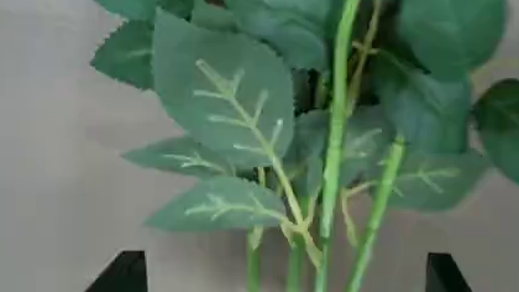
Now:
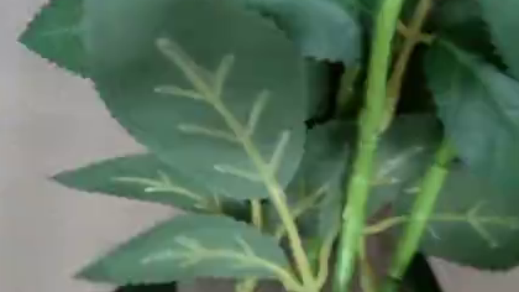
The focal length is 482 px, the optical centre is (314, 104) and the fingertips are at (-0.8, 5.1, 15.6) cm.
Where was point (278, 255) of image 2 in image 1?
[280, 205]
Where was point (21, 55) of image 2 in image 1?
[89, 73]
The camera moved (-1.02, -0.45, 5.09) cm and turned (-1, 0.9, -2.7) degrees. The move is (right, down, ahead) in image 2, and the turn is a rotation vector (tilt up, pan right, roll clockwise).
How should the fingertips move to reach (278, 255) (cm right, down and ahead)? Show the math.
In image 1: (280, 205)
Lens distortion: small
With the camera's turn undone = (280, 205) rotated by (1, -0.9, 2.7) degrees = (268, 194)
Shift in y = 194 - 255 = -61 px
Pixels from centre = 194 - 104 = 90 px
Depth = (focal length * move down - pixels from centre * move ahead) / shift = (482 * (-0.45) - 90 * 5.09) / (-61) = (-216.9 - 458.1) / (-61) = -675 / (-61) = 11.1 cm
Right of the camera = (x - centre x) * depth / focal length = (278 - 314) * 11.1 / 482 = -0.8 cm
Down from the camera = (y - centre y) * depth / focal length = (255 - 104) * 11.1 / 482 = 3.5 cm
Offset = (right, down, depth) - fingertips = (-0.8, 3.5, 11.1) - (-0.8, 5.1, 15.6) = (0.0, -1.6, -4.5) cm
If I closed now, would that point be between the fingertips? no
